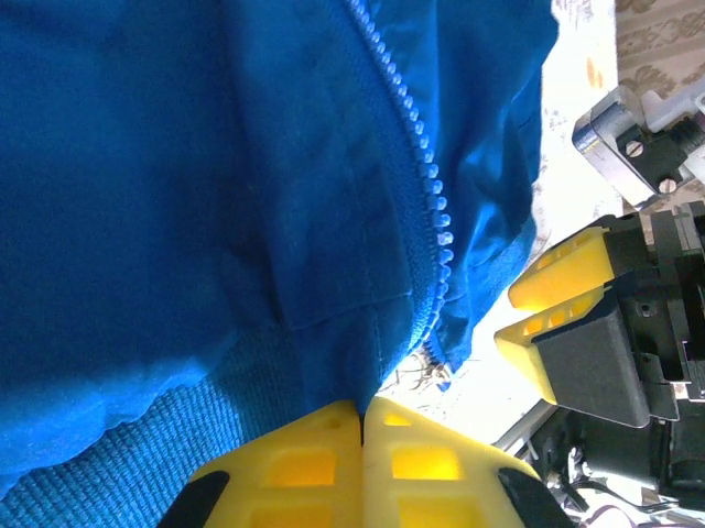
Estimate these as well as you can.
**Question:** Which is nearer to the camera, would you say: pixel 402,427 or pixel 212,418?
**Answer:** Pixel 402,427 is the nearer one.

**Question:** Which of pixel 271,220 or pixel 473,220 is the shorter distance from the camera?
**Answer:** Pixel 271,220 sits closer.

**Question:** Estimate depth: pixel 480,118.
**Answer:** Close to 0.214 m.

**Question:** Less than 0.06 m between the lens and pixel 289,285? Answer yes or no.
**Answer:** no

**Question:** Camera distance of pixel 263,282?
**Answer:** 0.129 m.

